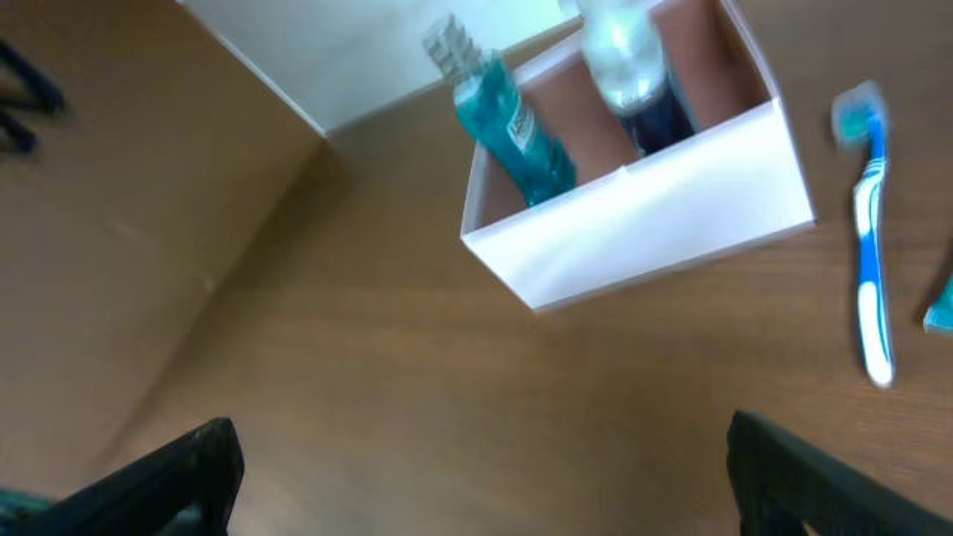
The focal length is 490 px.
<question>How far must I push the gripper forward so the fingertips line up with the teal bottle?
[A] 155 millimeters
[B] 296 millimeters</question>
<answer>B</answer>
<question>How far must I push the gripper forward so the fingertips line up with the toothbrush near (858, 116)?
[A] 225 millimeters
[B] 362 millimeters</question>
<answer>A</answer>
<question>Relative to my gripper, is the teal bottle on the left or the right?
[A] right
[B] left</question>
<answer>A</answer>
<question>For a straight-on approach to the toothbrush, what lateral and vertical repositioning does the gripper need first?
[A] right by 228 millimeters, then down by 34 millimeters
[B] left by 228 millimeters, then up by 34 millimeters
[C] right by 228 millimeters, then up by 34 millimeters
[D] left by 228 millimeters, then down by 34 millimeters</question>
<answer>C</answer>
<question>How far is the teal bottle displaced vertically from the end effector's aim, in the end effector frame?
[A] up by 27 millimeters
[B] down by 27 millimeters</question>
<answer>A</answer>
